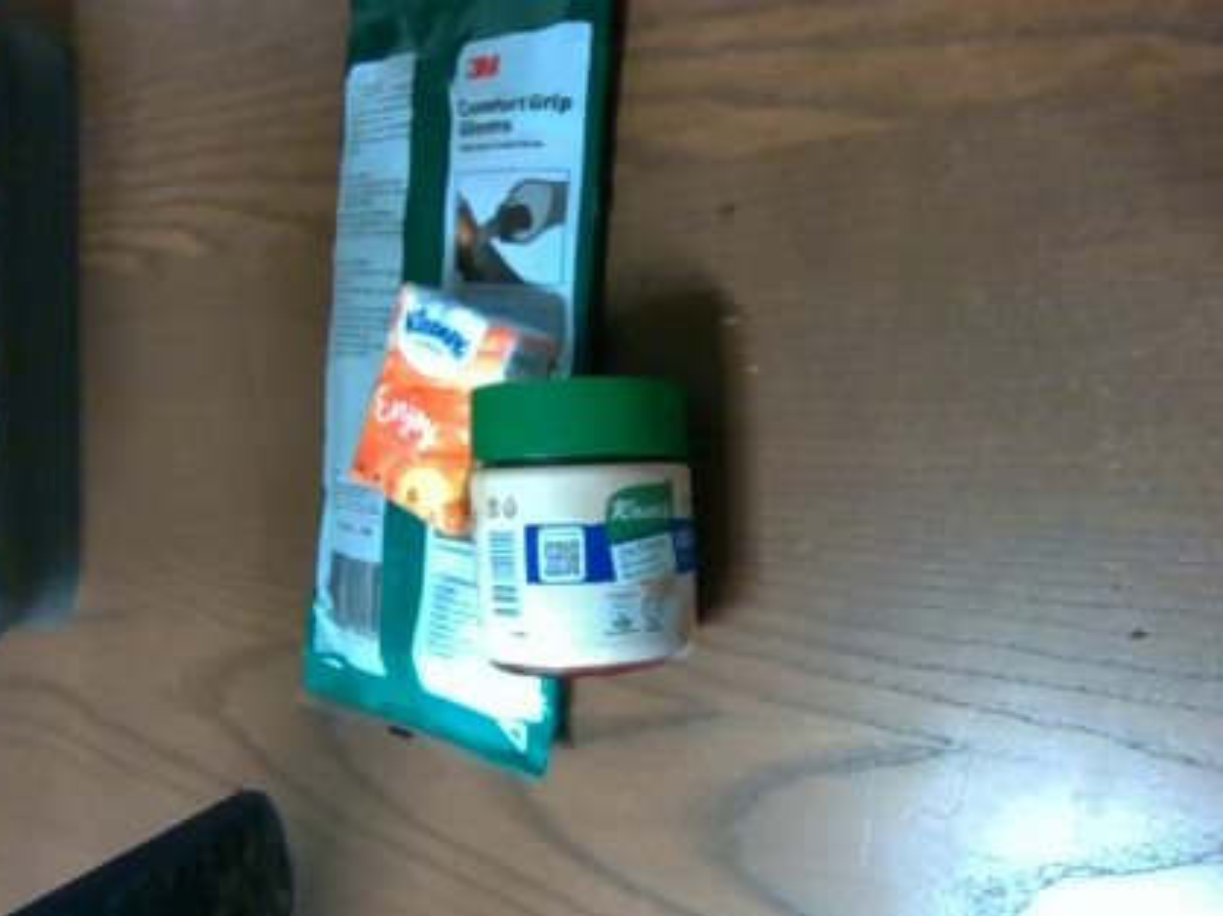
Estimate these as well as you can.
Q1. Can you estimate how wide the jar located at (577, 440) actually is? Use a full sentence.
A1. For the jar located at (577, 440), the width is 6.3 centimetres.

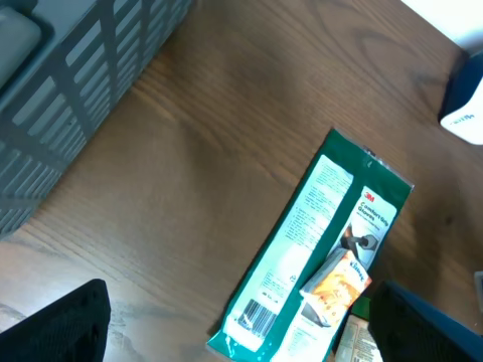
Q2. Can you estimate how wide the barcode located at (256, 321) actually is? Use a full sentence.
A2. For the barcode located at (256, 321), the width is 3.6 centimetres.

